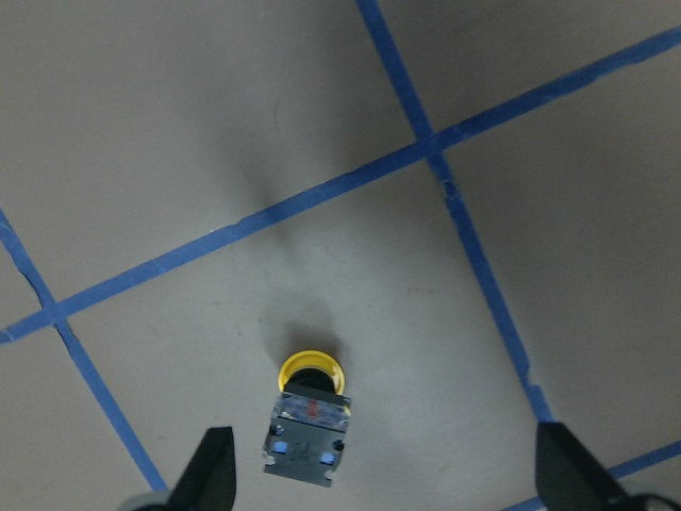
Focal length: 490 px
Report the depth value at point column 325, row 450. Use cm. Round it. -> Approximately 23 centimetres.
does point column 57, row 481 sit further than 48 centimetres away from the lens
(yes/no) -> no
For this image, is the camera closer to point column 220, row 480 or not, when compared with point column 29, row 64? (yes/no) -> yes
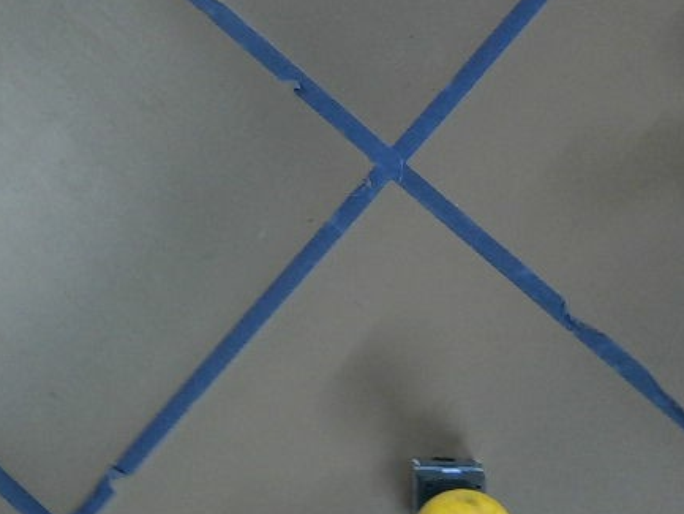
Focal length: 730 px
Report the depth value at point column 665, row 318. Use cm. Round it. -> Approximately 34 centimetres.
does point column 182, row 139 sit further than 19 centimetres away from the lens
(yes/no) -> yes
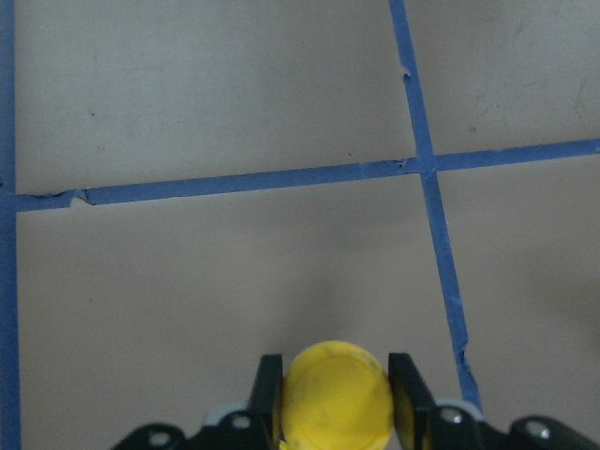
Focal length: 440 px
Report the depth value at point column 311, row 80. Use cm. Round it. -> Approximately 27 centimetres.
does point column 493, row 284 sit further than 10 centimetres away from the lens
(yes/no) -> yes
